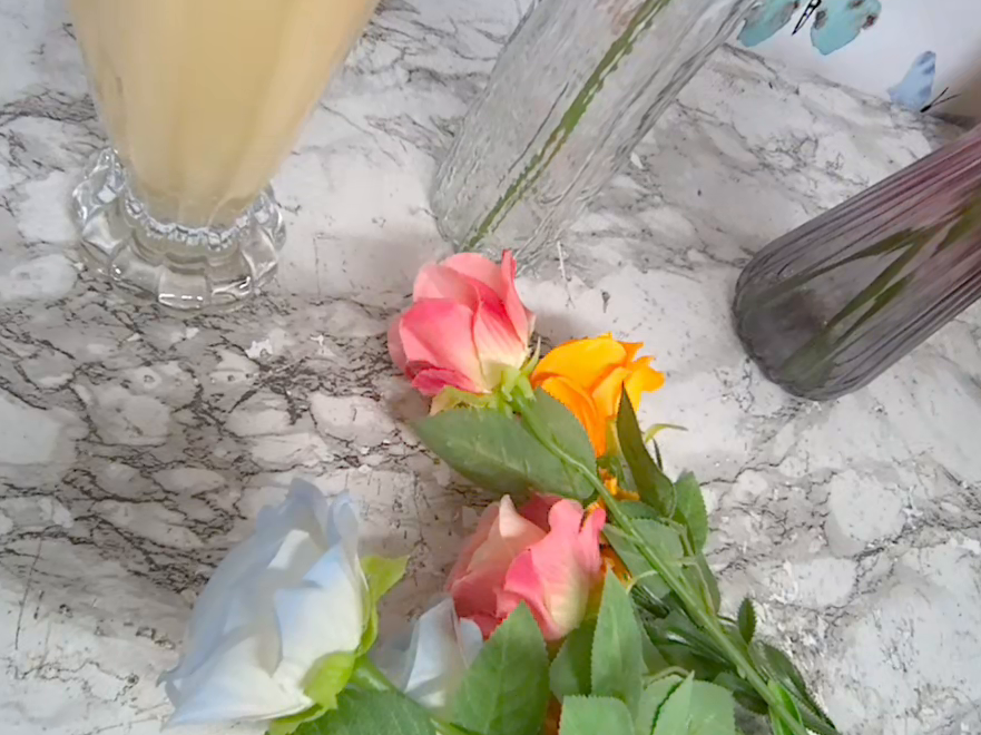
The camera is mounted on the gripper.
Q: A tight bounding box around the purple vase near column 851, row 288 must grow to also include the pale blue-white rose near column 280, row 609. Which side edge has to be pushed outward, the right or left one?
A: left
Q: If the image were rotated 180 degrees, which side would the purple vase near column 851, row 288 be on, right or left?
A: left
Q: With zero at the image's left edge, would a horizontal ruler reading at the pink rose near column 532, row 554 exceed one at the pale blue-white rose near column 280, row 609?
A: yes
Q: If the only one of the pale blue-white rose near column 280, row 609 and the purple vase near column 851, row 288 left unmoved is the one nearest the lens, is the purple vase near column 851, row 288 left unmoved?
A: no
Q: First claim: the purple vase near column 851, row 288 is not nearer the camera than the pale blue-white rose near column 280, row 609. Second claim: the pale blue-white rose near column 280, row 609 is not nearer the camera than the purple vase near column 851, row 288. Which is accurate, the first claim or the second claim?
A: the first claim
